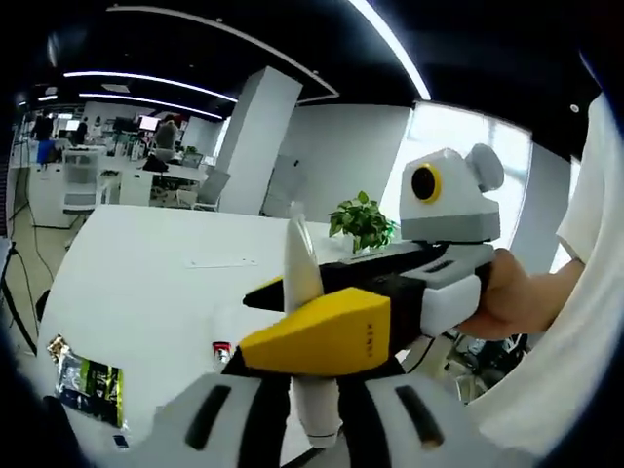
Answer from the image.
camera-to-white column at (255, 140) distance	8.7 ft.
distance camera to the spot at (237, 167)	8.7 ft.
the spot at (448, 295) depth value	0.2 ft.
the spot at (176, 101) depth value	12.1 ft.
viewer distance to the spot at (163, 303)	1.2 ft.
point-to-point distance the white column at (255, 140)–the spot at (163, 303)	9.2 ft.
the spot at (214, 130) camera depth	15.0 ft.
